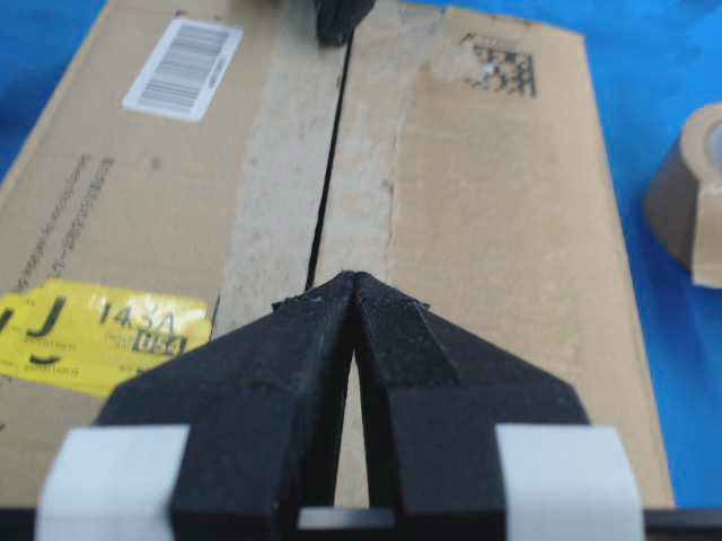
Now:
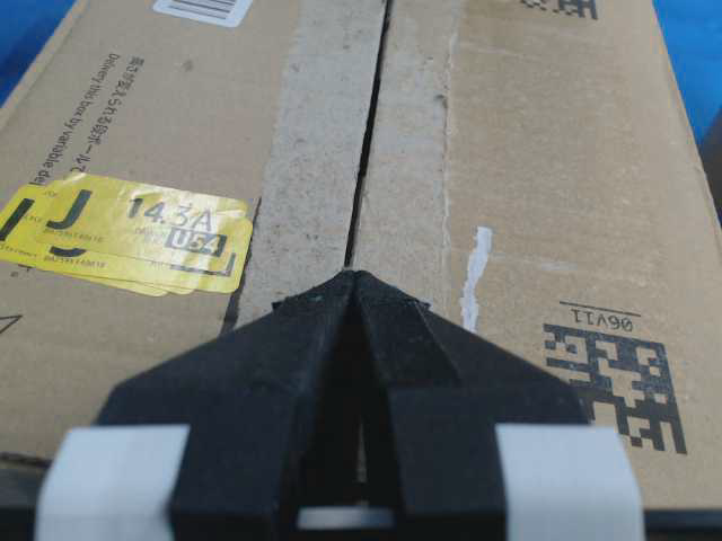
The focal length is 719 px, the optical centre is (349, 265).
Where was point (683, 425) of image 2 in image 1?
hidden
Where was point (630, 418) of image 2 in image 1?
hidden
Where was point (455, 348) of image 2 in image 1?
on the gripper
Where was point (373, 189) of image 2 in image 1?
hidden
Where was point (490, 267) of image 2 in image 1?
hidden
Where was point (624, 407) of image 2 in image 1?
hidden
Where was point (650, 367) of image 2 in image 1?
hidden
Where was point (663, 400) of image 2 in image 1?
hidden
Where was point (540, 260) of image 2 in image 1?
hidden
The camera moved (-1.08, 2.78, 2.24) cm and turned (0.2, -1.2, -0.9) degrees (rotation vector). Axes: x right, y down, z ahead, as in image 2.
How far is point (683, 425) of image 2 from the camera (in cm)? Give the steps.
Same point in image 1: hidden, so can't triangulate
Depth by eye ≈ 16.5 cm
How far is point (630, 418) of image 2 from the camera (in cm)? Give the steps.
Same point in image 1: hidden, so can't triangulate
Depth by eye ≈ 16.5 cm
